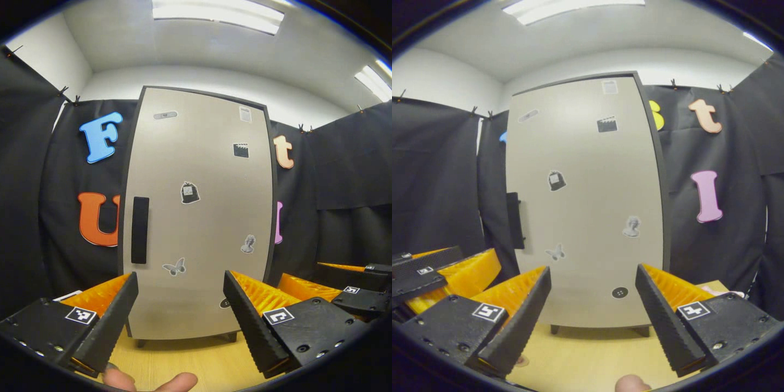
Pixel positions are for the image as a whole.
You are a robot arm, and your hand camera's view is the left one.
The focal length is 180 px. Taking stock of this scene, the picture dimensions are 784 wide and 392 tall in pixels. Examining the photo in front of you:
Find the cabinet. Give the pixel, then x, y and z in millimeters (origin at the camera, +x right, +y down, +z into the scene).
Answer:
(196, 217), at (1, 52, 361)

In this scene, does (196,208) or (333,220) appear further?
(333,220)

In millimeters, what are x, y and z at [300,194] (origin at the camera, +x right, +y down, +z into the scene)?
(679, -16, 982)

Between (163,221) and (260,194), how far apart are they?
0.238 metres

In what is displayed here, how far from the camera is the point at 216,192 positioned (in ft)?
1.241

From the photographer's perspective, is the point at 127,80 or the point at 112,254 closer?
the point at 112,254

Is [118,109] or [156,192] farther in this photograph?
[118,109]

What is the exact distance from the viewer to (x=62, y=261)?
62.4cm

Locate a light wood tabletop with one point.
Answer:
(187, 362)

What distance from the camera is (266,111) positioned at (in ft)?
1.468

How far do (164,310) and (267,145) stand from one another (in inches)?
21.27

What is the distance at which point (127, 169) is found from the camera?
0.344m

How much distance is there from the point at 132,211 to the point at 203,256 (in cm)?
18.5

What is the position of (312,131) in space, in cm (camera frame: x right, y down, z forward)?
(90.9, -56.5, 103.8)

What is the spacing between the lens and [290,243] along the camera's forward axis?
0.905 metres

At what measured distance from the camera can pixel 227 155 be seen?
0.397m

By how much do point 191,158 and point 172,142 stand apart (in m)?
0.059

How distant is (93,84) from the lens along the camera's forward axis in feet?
3.319

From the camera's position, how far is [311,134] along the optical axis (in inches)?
41.53
